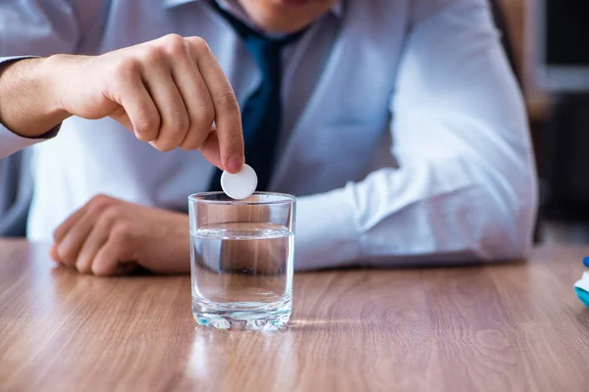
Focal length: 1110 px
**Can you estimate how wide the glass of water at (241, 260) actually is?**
Approximately 2.8 in

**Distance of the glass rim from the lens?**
Approximately 30.2 in

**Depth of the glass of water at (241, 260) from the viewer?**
Approximately 29.9 in

